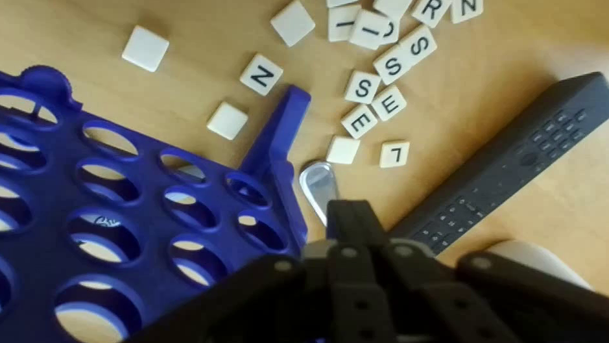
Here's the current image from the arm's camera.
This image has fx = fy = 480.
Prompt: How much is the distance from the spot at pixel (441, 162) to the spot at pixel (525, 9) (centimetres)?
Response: 11.1 centimetres

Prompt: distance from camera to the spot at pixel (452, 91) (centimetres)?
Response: 32.4 centimetres

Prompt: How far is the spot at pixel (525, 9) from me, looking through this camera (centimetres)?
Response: 30.6 centimetres

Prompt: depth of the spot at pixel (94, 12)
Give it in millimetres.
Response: 234 millimetres

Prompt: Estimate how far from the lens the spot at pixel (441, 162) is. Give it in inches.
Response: 14.0 inches

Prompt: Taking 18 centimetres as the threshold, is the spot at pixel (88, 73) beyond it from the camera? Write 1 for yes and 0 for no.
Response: 1

